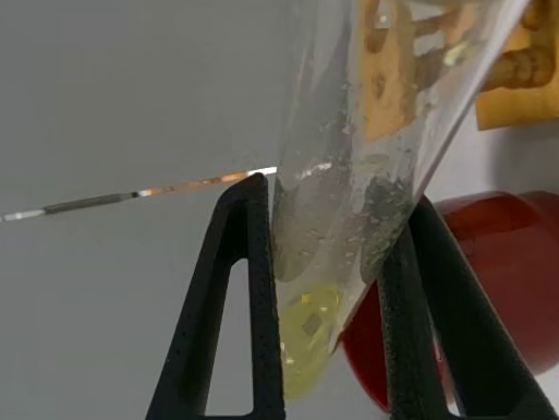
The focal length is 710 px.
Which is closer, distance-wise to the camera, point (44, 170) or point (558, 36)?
point (558, 36)

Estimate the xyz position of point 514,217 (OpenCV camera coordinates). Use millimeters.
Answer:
(91, 3, 275)

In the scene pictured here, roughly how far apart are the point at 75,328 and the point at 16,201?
8.2 cm

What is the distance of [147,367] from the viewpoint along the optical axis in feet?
1.40

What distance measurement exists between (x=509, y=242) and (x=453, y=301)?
0.17m

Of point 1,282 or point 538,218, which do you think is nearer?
point 538,218

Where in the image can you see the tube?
[354, 164]

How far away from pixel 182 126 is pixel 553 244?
0.790 ft

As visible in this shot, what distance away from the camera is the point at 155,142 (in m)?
0.43

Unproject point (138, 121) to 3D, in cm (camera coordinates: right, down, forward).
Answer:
(-8.5, -5.3, 42.4)

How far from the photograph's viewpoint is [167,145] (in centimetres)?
43.1

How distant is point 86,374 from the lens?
0.41 meters

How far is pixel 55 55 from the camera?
0.41 metres

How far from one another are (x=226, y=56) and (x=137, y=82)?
5.9 cm

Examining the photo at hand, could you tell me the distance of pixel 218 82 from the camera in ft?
1.45

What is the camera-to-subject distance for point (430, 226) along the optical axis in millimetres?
117

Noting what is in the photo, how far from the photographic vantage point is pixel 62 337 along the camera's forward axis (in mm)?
410
